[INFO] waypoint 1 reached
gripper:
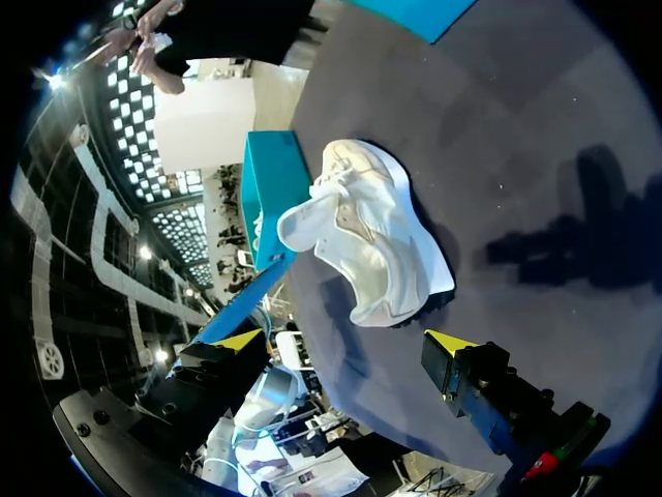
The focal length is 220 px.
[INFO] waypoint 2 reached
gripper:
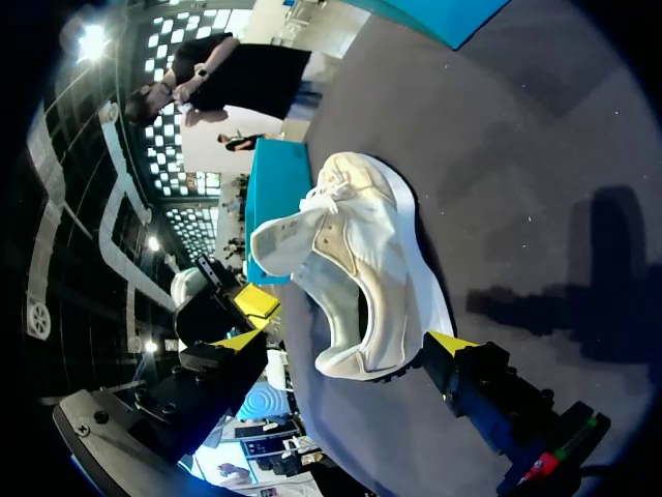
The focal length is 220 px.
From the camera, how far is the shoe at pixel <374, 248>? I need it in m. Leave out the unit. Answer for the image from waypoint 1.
0.22
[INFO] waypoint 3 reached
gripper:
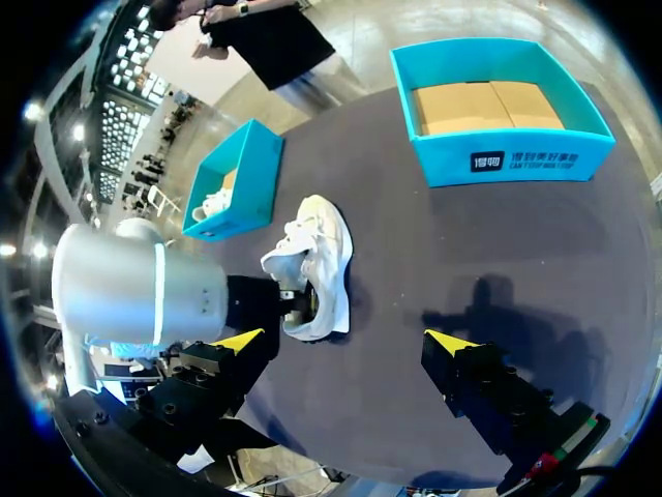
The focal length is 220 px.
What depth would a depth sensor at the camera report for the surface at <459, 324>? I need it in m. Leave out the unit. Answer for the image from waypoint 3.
0.31
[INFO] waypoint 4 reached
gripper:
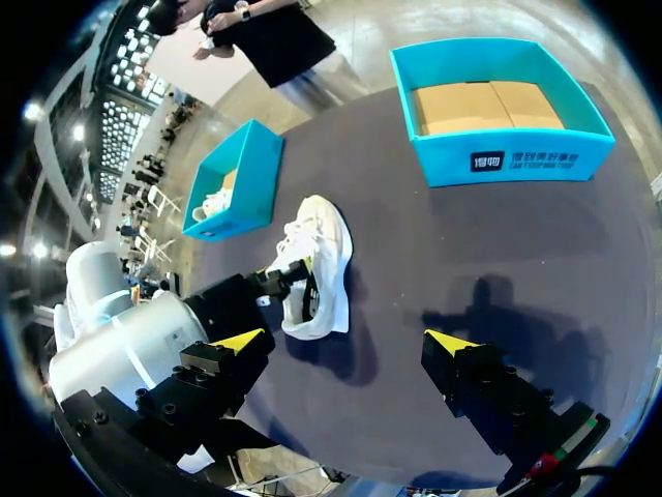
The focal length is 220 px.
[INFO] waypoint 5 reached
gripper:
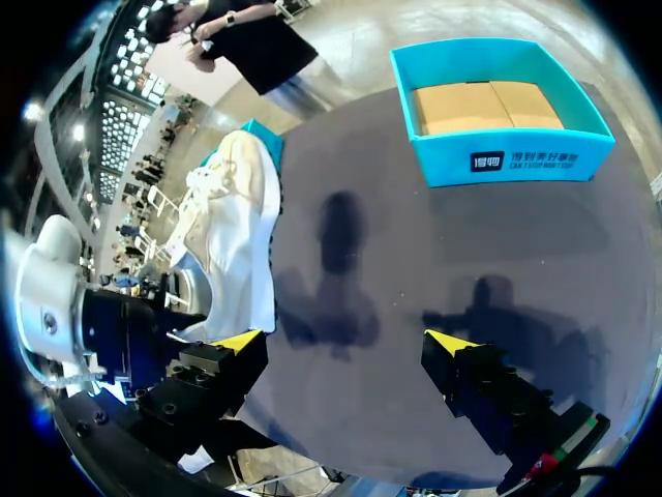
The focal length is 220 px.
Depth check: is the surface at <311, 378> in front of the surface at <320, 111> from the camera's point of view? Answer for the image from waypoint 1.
nope
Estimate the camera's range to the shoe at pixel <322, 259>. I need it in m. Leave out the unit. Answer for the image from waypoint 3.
0.37
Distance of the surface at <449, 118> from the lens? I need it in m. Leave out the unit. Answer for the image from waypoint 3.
0.36
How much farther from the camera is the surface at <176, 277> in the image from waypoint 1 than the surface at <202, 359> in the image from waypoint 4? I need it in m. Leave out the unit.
5.63
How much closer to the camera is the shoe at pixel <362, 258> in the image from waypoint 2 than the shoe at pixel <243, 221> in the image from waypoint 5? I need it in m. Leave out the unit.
0.05
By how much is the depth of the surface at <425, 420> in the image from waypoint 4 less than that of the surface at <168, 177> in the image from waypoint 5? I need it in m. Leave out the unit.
4.28
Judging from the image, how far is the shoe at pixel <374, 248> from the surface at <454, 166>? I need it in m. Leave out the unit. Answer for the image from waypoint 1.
0.13
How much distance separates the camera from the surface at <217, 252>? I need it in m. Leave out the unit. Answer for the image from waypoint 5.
0.20
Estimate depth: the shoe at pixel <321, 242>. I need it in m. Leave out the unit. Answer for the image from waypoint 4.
0.38
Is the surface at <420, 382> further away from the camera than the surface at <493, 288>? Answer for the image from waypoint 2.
yep
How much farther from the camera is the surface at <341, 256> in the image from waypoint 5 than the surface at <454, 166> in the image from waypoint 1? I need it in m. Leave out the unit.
0.23
